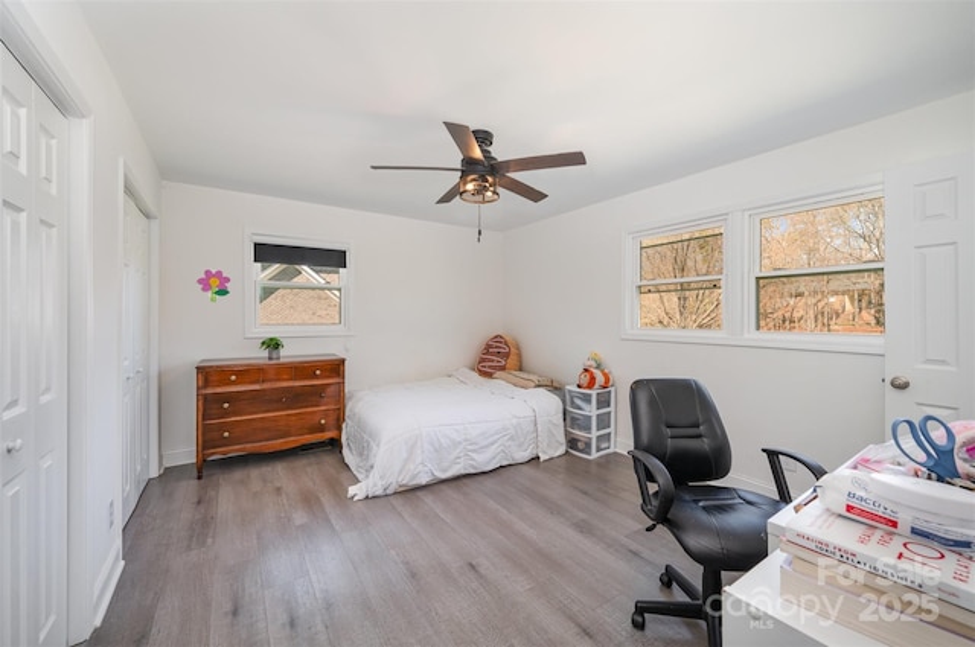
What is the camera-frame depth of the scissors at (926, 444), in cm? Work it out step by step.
Opposite edges: (892, 439), (956, 439)
Physical size parallel to the image plane ≈ 13.2 cm
Size in pixels = 956 - 892 = 64 px
Focal length ≈ 400 px
Depth = focal length × physical size / size in pixels = 400 × 13.2 / 64 = 82.5 cm
